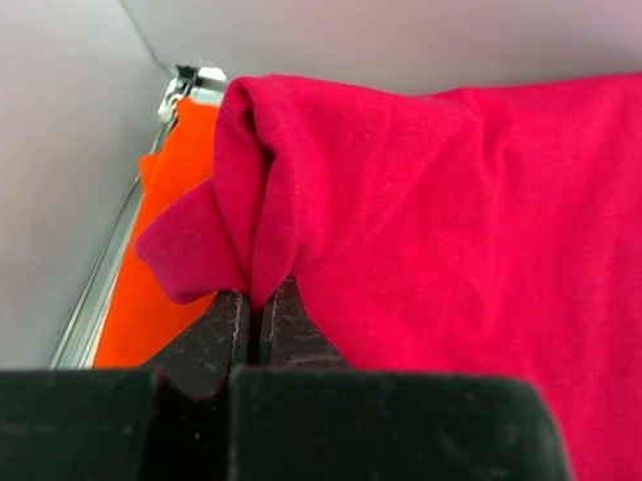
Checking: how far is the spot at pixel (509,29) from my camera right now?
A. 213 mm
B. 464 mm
A. 213 mm
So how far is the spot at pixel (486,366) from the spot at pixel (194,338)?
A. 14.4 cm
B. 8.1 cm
A. 14.4 cm
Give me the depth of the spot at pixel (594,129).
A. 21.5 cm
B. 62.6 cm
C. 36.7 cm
A. 21.5 cm
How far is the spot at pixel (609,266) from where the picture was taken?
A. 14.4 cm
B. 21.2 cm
B. 21.2 cm
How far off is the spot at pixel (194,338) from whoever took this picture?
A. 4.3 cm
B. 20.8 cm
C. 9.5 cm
C. 9.5 cm
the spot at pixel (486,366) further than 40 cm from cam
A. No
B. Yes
A. No
